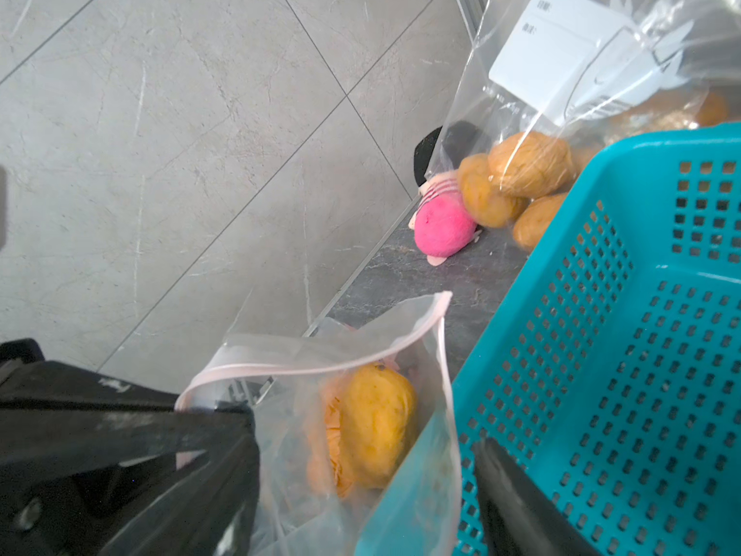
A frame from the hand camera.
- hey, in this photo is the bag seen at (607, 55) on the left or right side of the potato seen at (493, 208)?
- right
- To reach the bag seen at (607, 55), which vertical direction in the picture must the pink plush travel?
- up
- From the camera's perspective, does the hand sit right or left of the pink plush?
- left
